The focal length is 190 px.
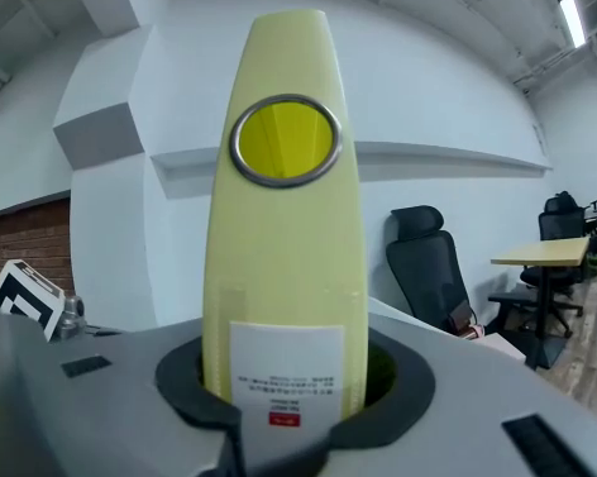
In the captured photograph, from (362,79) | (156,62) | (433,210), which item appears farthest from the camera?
(433,210)

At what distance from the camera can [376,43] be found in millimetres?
835

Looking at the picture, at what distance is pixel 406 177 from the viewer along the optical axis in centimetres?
102.1

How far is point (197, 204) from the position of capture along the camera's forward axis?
0.80 m

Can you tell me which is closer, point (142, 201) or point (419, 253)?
point (142, 201)

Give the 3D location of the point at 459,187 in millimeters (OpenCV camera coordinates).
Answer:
(1195, -338, 1130)

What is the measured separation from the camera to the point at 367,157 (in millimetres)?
966

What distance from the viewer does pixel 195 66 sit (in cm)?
59.3

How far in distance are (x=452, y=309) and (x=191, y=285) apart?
1.28 metres

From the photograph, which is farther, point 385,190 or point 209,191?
point 385,190

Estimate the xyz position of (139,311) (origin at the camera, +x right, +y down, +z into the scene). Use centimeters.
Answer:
(-57.5, 28.6, 57.0)

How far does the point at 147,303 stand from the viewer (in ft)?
1.90

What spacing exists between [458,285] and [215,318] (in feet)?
4.15

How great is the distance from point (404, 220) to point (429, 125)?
61.5 centimetres

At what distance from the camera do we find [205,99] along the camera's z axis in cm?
62.5

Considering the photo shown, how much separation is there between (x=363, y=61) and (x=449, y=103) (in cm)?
73.1

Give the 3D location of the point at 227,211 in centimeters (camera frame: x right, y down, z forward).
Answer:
(-2.6, -0.9, 6.6)

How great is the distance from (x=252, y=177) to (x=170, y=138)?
826 millimetres

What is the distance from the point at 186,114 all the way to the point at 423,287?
1333 mm

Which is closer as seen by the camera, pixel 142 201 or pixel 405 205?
pixel 142 201

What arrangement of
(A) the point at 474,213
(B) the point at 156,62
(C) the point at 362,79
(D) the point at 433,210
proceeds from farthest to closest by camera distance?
(A) the point at 474,213 → (D) the point at 433,210 → (C) the point at 362,79 → (B) the point at 156,62

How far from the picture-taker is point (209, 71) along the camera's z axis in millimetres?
611

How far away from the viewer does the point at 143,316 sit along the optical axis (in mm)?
573
